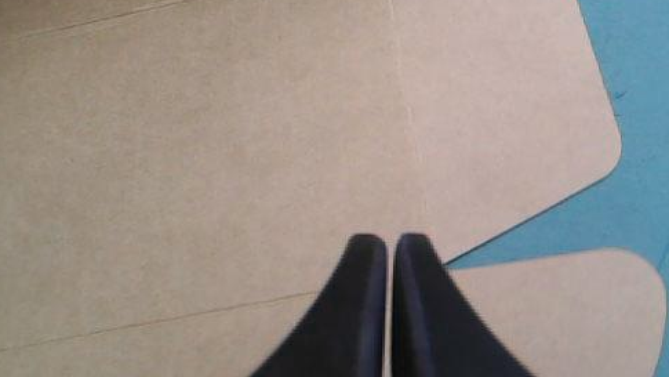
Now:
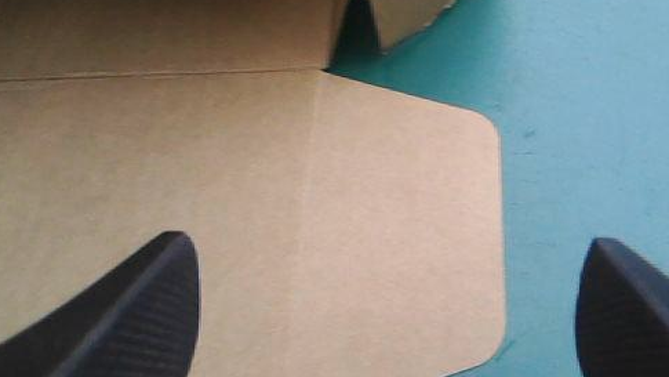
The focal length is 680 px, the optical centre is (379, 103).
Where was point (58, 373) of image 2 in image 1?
on the gripper
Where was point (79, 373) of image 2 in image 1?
on the gripper
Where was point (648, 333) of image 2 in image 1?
on the gripper
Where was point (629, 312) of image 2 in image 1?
on the gripper
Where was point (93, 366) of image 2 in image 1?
on the gripper
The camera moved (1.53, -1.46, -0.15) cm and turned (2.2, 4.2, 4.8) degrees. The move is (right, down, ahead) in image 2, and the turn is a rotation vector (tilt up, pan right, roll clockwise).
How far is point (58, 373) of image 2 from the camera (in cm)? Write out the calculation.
In image 1: it moves with the camera, so can't triangulate
Depth by eye ~ 7.5 cm
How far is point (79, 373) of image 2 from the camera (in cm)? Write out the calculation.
In image 1: it moves with the camera, so can't triangulate
Depth by eye ~ 7.8 cm
